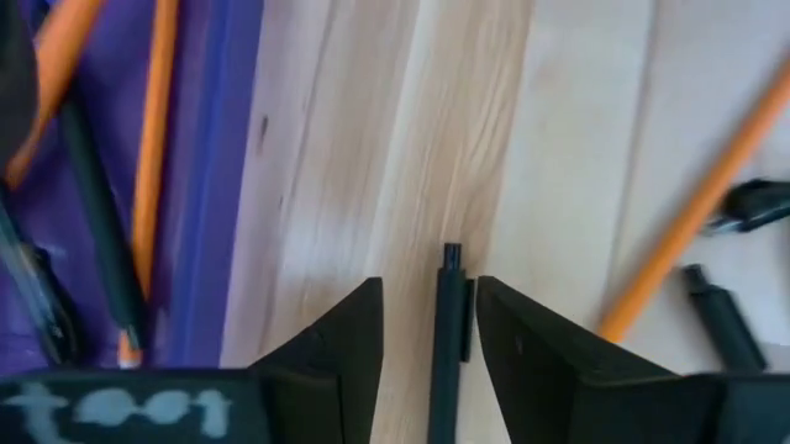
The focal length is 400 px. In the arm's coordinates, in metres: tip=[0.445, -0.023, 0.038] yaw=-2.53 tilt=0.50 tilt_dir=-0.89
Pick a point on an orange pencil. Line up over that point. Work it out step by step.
Orange pencil: pixel (758, 123)
Going straight down, the gripper lands at: (429, 292)
Error right in the picture ~ 0.117 m
Error up in the picture ~ 0.059 m
Picture right, in the arm's axes = (cos(yaw), sin(yaw)) = (cos(-2.53), sin(-2.53)) = (-0.819, -0.574)
Picture up, in the arm's axes = (-sin(yaw), cos(yaw)) = (0.574, -0.819)
Move = error right * picture right + error up * picture up = 0.117 * (-0.819, -0.574) + 0.059 * (0.574, -0.819) = (-0.062, -0.115) m
Goal = tip + move = (0.445, -0.023) + (-0.062, -0.115) = (0.383, -0.138) m
Distance to move = sqrt((-0.062)**2 + (-0.115)**2) = 0.131 m
Already lined up (within 0.02 m)? 0.131 >= 0.02, so no
